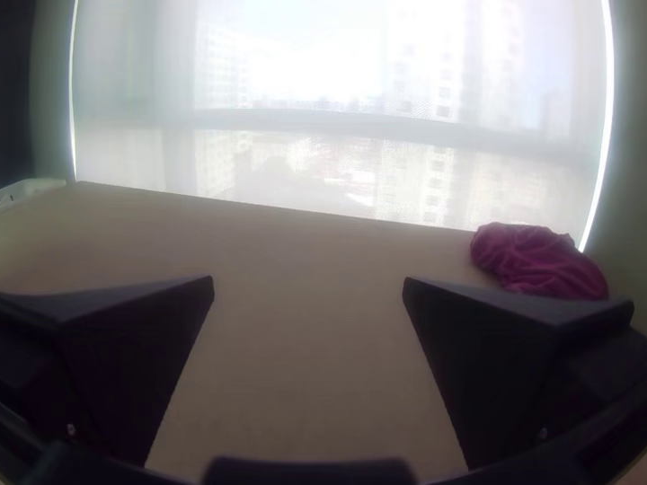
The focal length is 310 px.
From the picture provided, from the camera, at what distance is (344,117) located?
2.344 feet

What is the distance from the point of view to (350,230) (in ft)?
1.711

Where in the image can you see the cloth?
(539, 260)

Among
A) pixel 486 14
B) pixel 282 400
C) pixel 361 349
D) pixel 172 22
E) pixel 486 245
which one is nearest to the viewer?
pixel 282 400

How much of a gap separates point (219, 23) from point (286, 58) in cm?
24.0

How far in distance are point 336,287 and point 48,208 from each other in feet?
2.301

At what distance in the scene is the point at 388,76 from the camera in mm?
649

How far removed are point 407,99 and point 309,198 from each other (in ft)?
1.187

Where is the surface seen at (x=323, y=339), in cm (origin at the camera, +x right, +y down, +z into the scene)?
(0.1, 9.2, 28.2)

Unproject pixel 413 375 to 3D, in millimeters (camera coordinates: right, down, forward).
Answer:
(78, 117, 242)

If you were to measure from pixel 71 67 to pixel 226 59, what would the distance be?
2.794 feet

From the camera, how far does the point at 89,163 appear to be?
96.8cm

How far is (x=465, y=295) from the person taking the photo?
7.2 cm

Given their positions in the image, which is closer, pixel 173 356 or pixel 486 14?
pixel 173 356

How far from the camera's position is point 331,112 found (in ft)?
2.353

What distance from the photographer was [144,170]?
35.80 inches

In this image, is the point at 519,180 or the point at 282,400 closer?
the point at 282,400

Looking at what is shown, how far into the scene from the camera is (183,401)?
20.1 centimetres
